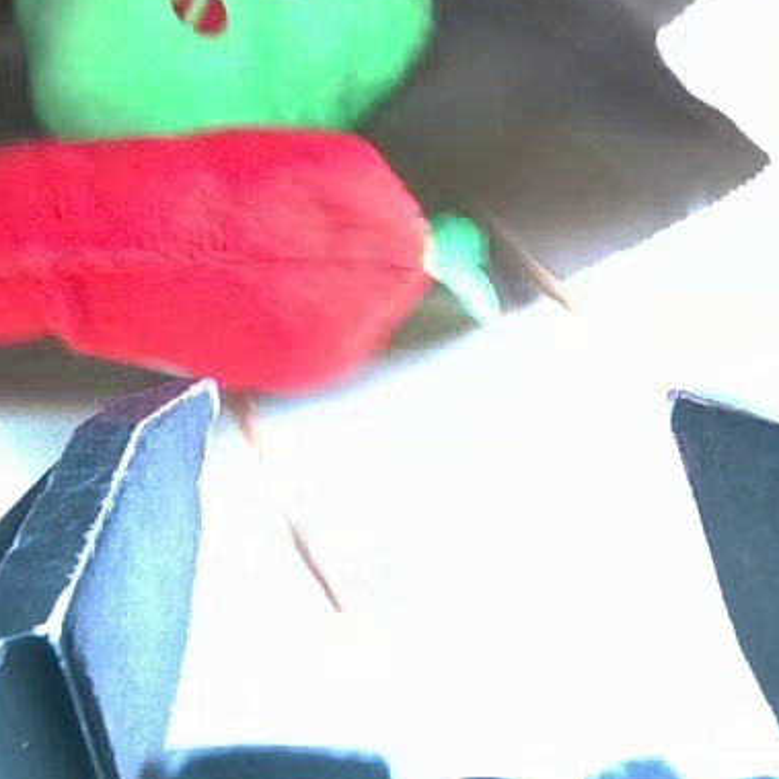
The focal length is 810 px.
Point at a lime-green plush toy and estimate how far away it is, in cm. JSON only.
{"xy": [239, 17], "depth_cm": 20.4}
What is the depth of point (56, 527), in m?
0.067
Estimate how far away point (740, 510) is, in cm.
8.9
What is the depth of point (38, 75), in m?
0.201
